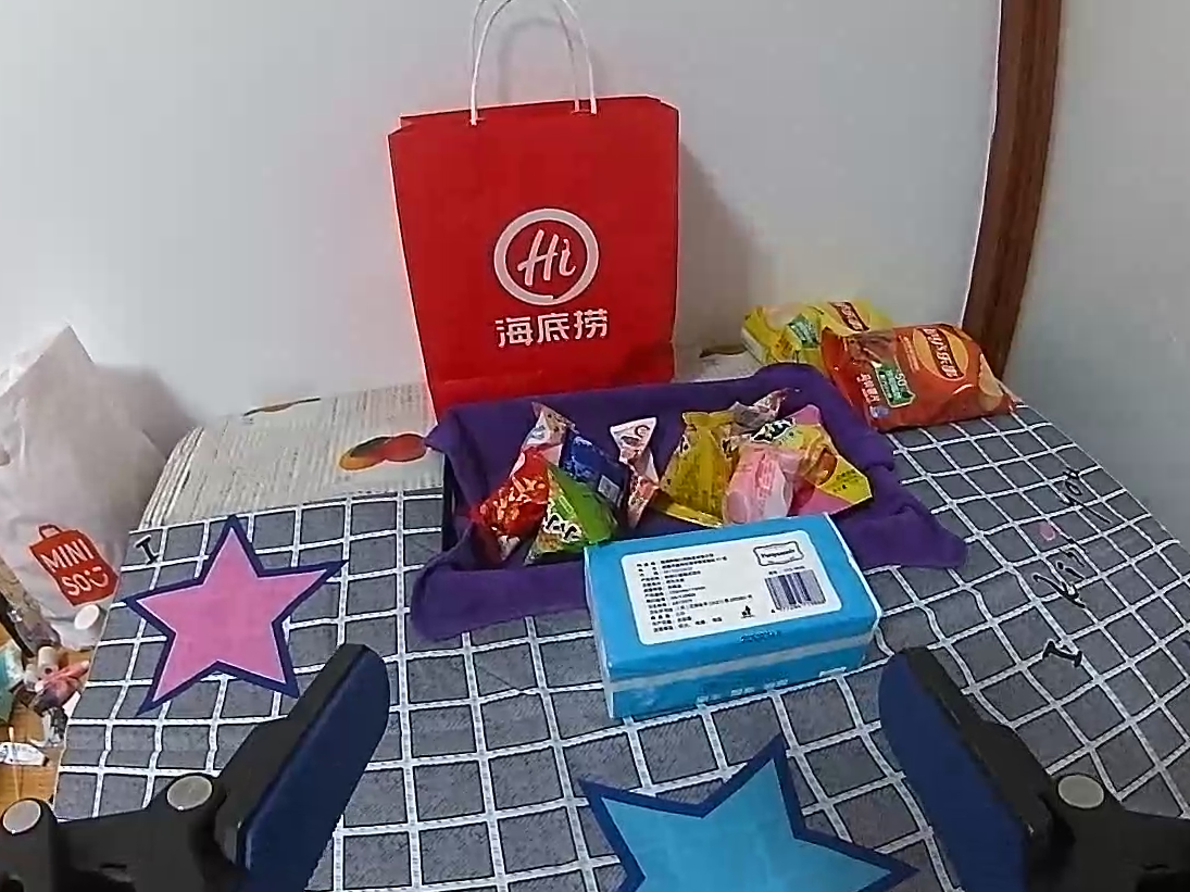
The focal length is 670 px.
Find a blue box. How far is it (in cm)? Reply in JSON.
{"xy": [709, 615], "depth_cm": 34.8}
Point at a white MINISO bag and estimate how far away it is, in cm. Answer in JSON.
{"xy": [69, 424], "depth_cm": 44.7}
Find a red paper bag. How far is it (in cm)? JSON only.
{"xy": [534, 213], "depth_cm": 48.9}
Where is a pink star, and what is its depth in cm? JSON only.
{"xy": [220, 619], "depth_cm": 40.1}
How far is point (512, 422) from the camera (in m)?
0.555
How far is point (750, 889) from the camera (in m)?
0.270
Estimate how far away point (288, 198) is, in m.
0.527
